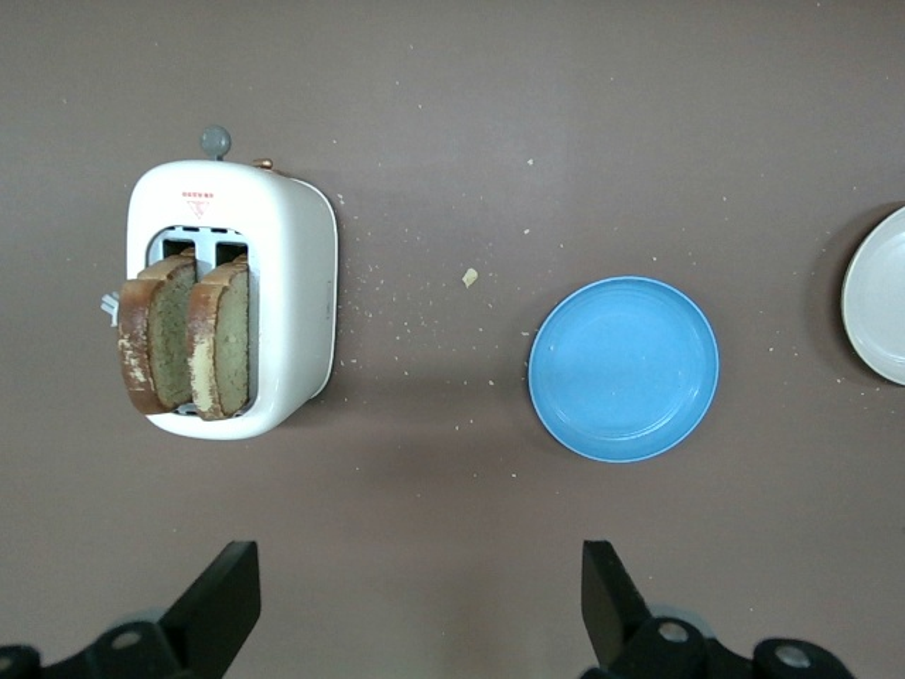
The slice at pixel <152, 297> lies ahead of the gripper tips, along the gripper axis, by 206 mm.
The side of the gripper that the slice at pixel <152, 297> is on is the left.
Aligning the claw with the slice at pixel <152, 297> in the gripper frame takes 194 mm left and 76 mm up.
